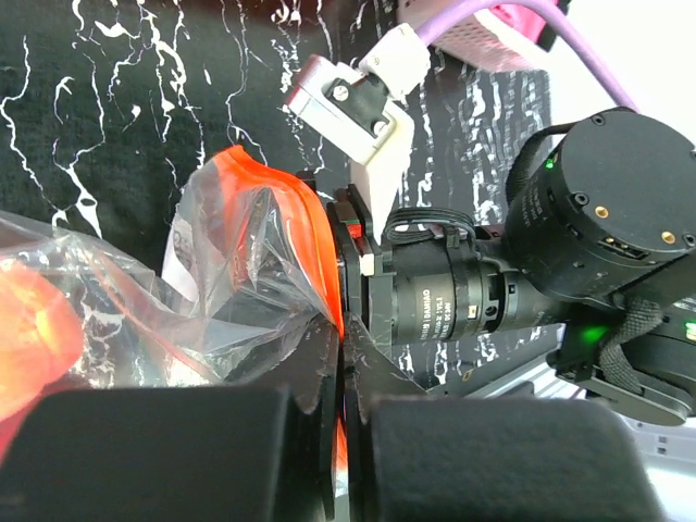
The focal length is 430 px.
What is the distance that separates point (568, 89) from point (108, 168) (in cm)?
77.7

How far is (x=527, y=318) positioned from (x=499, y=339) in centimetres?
41.4

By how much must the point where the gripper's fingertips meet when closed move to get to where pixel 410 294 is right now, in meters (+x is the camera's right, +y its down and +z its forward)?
(0.029, -0.006, 0.040)

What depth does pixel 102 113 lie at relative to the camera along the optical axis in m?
0.250

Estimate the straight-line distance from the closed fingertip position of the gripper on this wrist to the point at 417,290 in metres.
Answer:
0.052

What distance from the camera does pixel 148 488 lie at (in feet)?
0.096

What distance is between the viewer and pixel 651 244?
13.6cm

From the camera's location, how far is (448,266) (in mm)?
193

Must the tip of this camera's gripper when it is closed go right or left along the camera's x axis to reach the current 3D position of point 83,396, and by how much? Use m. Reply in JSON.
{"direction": "left", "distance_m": 0.019}

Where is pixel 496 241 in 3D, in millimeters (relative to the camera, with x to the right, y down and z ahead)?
(70, -11, 201)

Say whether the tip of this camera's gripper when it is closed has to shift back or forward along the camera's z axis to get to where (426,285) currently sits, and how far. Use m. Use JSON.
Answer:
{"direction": "forward", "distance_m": 0.041}

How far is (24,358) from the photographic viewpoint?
0.697 feet

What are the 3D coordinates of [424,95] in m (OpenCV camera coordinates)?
(0.084, -0.191, 0.475)

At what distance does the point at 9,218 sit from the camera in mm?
217

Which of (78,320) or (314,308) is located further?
(78,320)

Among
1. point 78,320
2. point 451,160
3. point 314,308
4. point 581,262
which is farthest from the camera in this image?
point 451,160

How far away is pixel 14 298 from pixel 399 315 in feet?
0.634

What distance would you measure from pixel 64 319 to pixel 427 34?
0.227 meters

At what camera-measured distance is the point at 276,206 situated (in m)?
0.129

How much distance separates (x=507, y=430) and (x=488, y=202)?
57.7 centimetres

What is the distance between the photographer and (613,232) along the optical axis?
137mm

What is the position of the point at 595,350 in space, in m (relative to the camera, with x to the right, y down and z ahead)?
(0.115, 0.040, 0.196)

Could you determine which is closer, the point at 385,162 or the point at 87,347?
the point at 385,162

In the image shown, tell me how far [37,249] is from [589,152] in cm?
26.0

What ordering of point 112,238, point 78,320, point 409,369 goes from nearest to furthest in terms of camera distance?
point 78,320 → point 112,238 → point 409,369

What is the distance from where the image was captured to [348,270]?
0.522 feet

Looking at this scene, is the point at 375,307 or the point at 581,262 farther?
the point at 375,307
